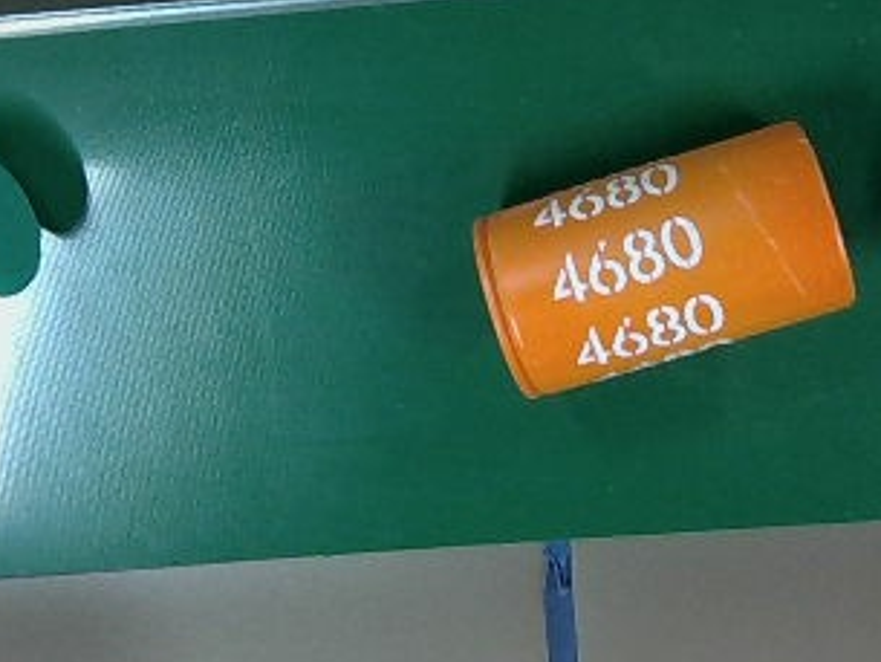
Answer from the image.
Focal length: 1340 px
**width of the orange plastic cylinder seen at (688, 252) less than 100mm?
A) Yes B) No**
A

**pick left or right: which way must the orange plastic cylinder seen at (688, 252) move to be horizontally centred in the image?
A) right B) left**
B

